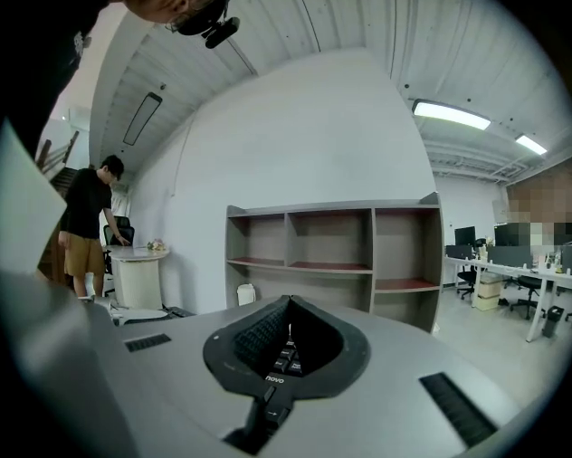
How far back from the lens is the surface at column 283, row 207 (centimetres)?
66.0 centimeters.
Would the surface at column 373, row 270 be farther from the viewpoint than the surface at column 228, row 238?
No.
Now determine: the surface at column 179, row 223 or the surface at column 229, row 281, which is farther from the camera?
The surface at column 179, row 223.
